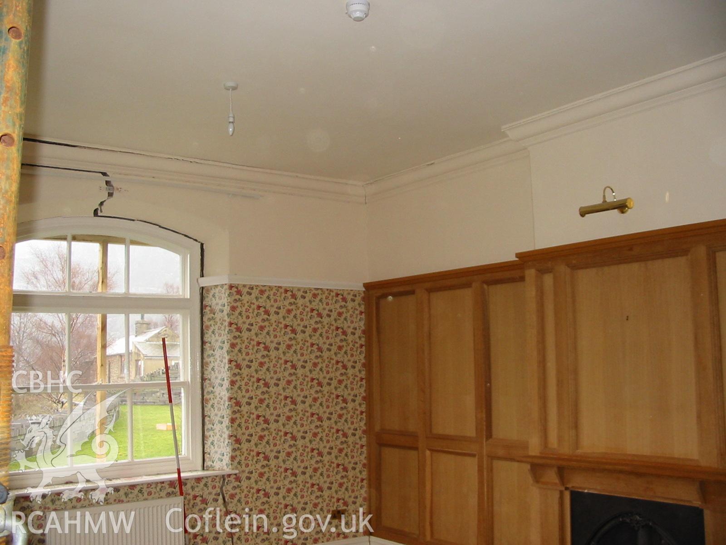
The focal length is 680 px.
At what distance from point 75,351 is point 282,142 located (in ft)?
6.70

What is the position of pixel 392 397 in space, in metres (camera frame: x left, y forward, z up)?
(-0.24, 5.53, -1.01)

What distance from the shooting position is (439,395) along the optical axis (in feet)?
16.7

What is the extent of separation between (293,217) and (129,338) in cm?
158

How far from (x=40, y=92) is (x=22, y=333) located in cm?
170

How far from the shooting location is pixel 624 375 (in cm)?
363

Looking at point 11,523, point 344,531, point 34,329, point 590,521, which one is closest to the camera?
point 11,523

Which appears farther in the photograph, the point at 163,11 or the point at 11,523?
the point at 163,11

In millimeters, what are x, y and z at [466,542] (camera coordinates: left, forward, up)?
(-722, 4773, -1884)

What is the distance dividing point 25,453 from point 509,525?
10.6 ft

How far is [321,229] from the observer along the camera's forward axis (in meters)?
5.73

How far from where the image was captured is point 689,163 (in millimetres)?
3547

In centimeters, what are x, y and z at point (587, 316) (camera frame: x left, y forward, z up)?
(-126, 382, -25)

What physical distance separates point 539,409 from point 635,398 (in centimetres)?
56

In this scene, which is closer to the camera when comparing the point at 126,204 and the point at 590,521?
the point at 590,521

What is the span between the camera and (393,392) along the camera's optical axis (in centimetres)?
553

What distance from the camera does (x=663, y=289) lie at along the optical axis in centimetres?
352

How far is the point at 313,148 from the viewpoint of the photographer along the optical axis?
483cm

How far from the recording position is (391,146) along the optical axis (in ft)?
15.8

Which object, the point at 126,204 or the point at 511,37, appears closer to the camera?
the point at 511,37

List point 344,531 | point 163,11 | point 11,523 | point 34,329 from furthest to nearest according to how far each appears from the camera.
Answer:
point 344,531
point 34,329
point 163,11
point 11,523

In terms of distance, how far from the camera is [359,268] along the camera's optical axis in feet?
19.4

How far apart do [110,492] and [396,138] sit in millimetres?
3024
